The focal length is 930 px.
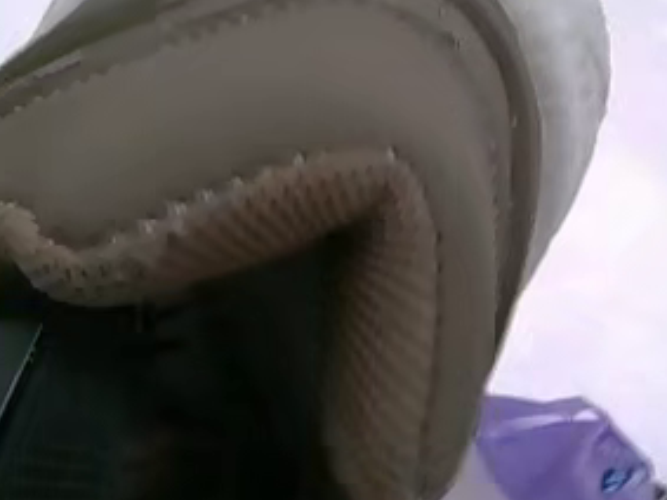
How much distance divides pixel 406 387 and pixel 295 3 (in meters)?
0.039

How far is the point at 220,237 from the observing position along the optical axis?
0.069 metres

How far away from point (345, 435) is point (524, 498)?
0.445m

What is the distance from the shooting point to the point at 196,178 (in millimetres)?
68

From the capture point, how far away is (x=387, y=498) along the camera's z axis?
89 millimetres

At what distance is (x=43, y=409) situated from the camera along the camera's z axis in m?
0.069

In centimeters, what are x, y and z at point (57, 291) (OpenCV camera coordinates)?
(-2.1, 0.3, 7.0)

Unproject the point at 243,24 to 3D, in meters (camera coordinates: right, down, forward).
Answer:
(-0.009, -0.021, 0.086)

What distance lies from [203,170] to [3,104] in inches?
1.18

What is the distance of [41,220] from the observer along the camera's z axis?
7.0 cm

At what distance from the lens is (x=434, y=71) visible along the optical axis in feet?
0.298

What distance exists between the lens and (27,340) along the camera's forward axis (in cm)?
7.0

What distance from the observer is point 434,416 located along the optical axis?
86 mm

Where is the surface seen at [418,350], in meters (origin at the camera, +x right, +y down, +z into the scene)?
(0.007, 0.009, 0.082)

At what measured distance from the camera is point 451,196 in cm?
8.1
